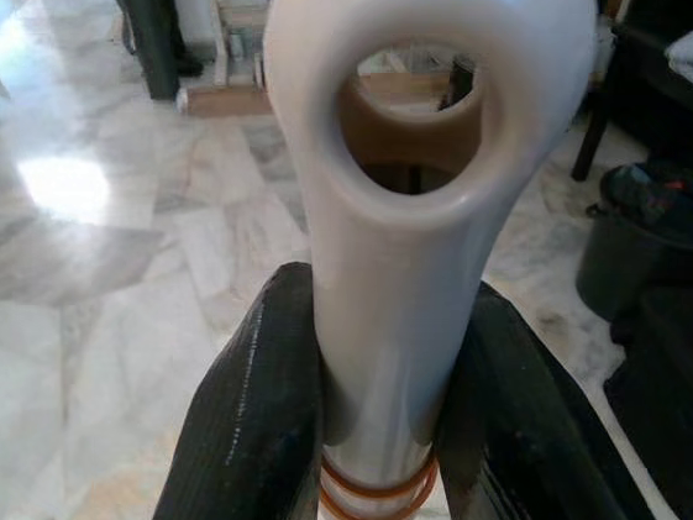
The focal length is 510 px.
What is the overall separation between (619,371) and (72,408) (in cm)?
101.1

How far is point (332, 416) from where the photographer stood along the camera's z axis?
2.94 inches

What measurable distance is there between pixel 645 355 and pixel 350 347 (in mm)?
949

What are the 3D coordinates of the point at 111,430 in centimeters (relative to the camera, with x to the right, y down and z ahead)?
(-41.8, 30.4, 88.7)

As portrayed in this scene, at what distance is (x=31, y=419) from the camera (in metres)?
0.90

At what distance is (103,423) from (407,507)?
950 mm

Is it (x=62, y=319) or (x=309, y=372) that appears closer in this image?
(x=309, y=372)

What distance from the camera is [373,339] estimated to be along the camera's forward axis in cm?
6.3

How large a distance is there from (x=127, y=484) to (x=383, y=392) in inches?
36.04

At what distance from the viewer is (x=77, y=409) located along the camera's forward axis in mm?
913

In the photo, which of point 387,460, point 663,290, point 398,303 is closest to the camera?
point 398,303

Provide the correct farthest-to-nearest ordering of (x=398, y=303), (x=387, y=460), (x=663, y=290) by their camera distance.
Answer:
1. (x=663, y=290)
2. (x=387, y=460)
3. (x=398, y=303)

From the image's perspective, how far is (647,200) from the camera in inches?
37.95

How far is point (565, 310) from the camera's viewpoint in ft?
3.58

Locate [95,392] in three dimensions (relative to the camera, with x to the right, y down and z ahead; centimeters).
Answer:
(-47.3, 25.0, 93.7)

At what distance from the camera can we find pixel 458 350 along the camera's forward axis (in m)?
0.07

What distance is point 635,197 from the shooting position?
38.70 inches

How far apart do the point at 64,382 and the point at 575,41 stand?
3.571 feet

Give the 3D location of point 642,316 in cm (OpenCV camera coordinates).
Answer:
(50.3, 9.6, 85.9)

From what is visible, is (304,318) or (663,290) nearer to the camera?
(304,318)

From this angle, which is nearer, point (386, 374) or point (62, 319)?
point (386, 374)

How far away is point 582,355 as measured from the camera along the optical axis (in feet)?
3.30

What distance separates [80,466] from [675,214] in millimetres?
1154
